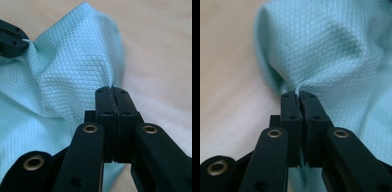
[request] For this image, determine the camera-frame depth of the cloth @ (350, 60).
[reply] 4.5 inches
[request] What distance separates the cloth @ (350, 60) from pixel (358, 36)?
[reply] 0.6 inches
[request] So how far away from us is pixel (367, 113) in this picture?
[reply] 6.2 inches
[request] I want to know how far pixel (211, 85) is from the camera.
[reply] 6.5 inches
